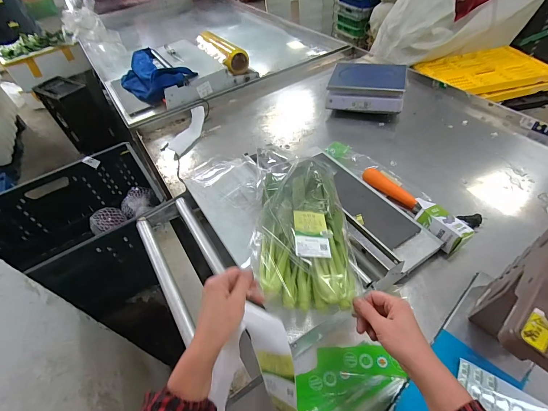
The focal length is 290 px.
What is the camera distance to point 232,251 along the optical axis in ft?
1.862

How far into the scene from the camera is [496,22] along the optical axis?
4.811ft

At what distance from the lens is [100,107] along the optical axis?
1.817 metres

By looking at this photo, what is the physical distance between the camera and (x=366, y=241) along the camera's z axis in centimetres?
56.8

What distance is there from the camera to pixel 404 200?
745 mm

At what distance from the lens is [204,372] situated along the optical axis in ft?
1.155

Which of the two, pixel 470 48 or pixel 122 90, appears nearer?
pixel 122 90

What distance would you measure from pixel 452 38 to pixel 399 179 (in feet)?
3.900

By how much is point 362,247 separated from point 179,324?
38.0cm

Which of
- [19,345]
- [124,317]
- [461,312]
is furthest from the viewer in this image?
[124,317]

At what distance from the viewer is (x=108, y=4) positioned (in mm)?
2028

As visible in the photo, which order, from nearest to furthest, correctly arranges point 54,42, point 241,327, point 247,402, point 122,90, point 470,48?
point 241,327
point 247,402
point 122,90
point 470,48
point 54,42

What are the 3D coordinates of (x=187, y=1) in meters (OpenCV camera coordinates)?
(-0.613, -1.451, 2.042)

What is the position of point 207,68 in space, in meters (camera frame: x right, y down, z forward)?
(-0.265, -0.544, 1.137)

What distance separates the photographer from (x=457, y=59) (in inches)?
60.91

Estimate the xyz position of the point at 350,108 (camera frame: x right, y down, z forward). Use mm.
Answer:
(272, -344, 1022)

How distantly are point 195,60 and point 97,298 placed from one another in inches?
38.07

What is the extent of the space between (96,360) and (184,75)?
93.3 cm

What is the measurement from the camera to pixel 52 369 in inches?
21.13

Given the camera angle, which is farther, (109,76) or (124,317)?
(109,76)

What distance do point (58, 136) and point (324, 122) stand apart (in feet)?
6.597

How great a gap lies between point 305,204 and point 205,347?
317mm

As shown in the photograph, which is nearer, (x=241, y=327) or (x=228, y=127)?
(x=241, y=327)
